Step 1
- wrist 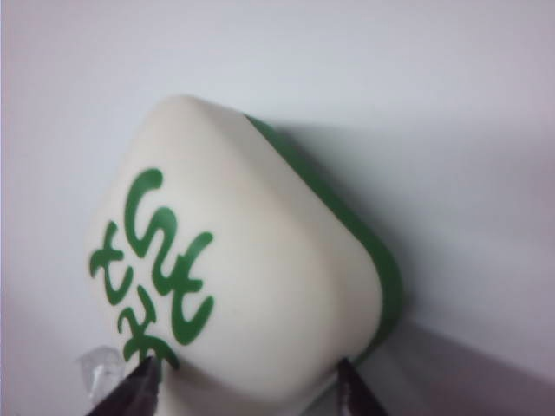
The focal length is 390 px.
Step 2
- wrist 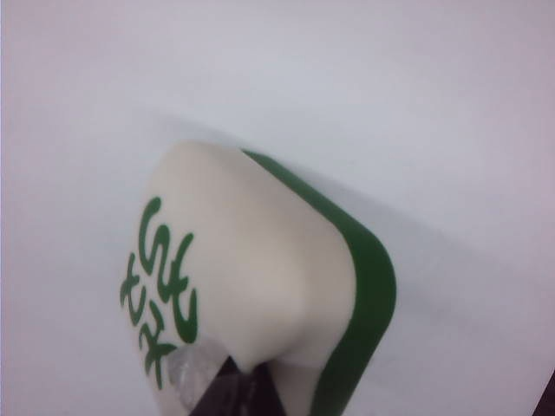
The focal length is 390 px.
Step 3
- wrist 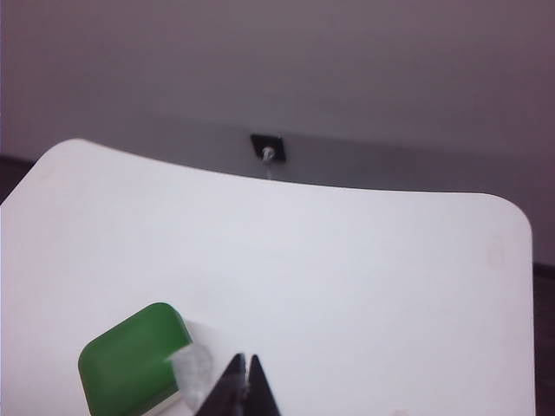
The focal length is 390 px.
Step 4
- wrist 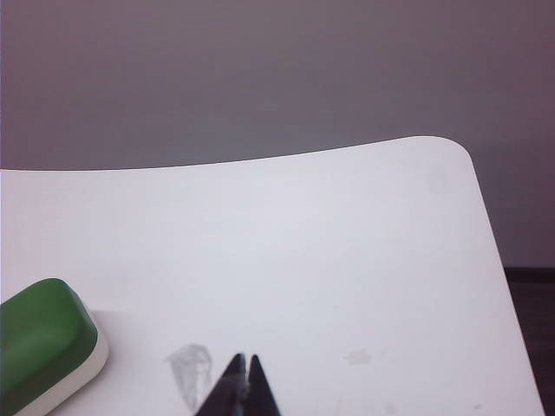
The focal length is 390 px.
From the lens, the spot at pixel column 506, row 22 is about 63.0 cm away.
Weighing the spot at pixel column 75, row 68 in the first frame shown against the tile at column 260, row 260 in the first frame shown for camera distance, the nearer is the tile at column 260, row 260 in the first frame shown.
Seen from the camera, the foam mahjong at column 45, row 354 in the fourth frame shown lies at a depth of 26.5 cm.
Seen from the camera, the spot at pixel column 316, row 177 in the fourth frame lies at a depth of 43.2 cm.
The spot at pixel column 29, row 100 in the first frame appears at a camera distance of 31.1 cm.
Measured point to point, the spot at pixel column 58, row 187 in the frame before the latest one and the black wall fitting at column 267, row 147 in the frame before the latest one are 55.5 cm apart.
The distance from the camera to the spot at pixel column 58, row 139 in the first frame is 28.2 cm.
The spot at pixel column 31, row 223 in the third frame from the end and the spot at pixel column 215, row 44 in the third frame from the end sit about 14.3 cm from each other.
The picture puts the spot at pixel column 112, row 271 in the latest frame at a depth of 38.6 cm.
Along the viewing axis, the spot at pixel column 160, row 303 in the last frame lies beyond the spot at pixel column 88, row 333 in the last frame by 5.9 cm.
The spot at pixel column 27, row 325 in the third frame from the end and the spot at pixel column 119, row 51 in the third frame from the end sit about 16.3 cm from each other.
